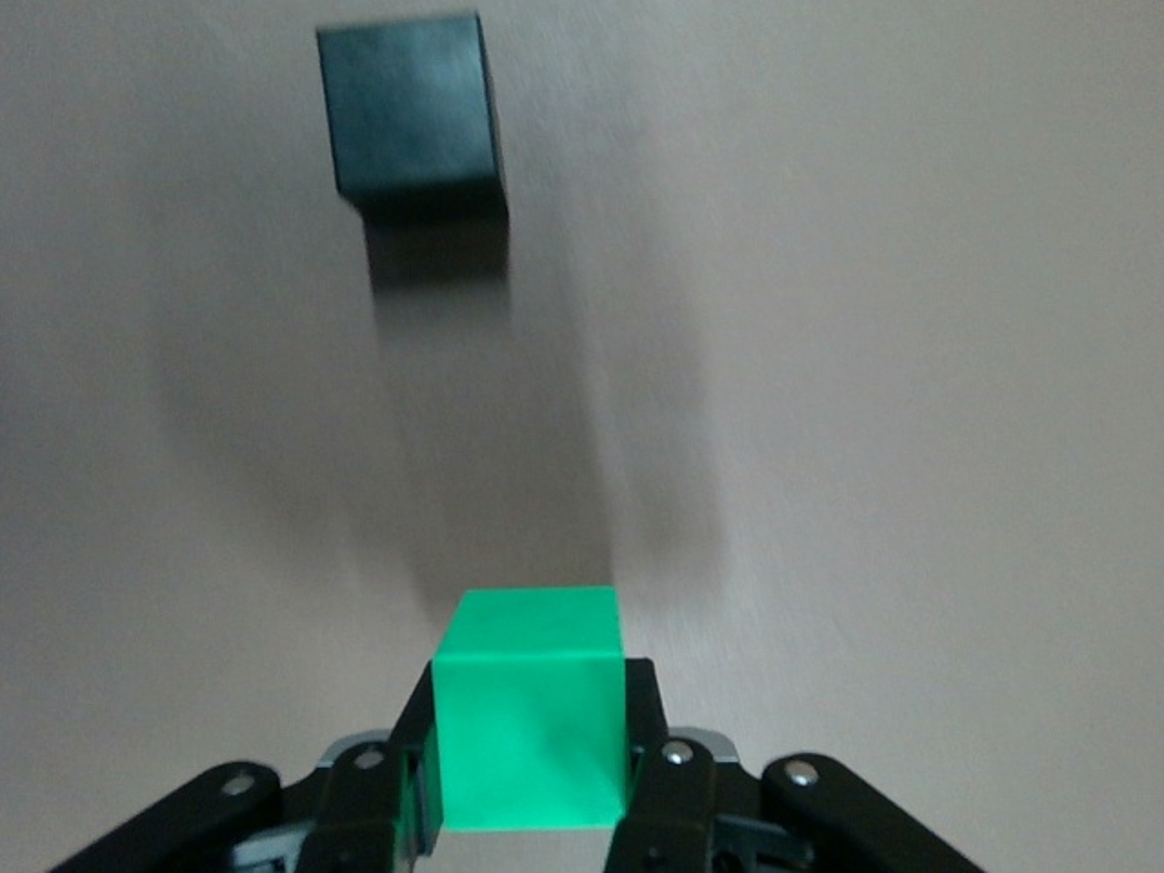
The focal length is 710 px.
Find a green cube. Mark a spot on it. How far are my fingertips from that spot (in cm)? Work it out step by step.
Where the fingertips would meet: at (540, 695), depth ≈ 16.4 cm
Green cube: at (533, 708), depth ≈ 12.0 cm
Ahead = object depth − fingertip depth = 12.0 − 16.4 = -4.4 cm
Right of the fingertips ≈ 0.2 cm
Down from the fingertips ≈ -1.4 cm
Total distance = √(ahead² + right² + down²) = √((-4.4)² + 0.2² + (-1.4)²) = 4.6 cm
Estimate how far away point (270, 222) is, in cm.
17.5
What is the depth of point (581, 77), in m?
0.176
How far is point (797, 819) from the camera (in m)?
0.100
